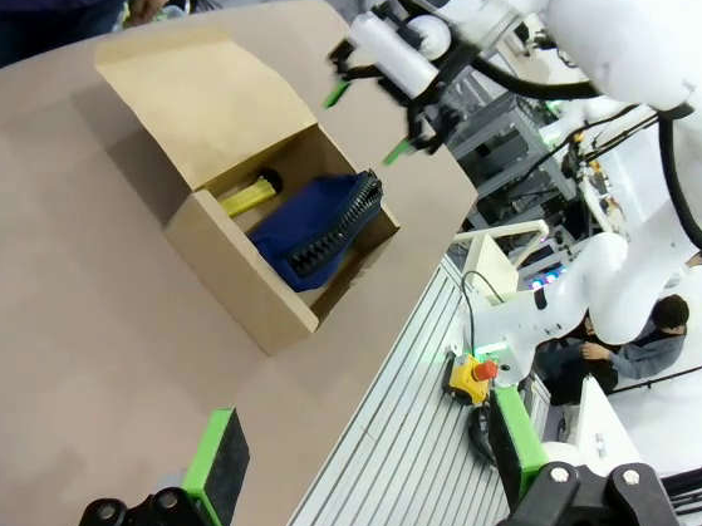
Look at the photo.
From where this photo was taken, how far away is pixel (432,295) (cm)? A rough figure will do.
97 cm
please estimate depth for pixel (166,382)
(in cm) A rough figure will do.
40 cm
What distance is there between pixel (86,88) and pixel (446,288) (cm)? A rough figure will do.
82 cm
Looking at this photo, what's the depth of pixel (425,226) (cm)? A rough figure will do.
81 cm
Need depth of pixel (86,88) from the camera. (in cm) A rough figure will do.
46 cm
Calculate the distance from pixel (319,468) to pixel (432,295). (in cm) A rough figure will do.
56 cm
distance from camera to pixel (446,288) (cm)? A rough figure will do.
102 cm
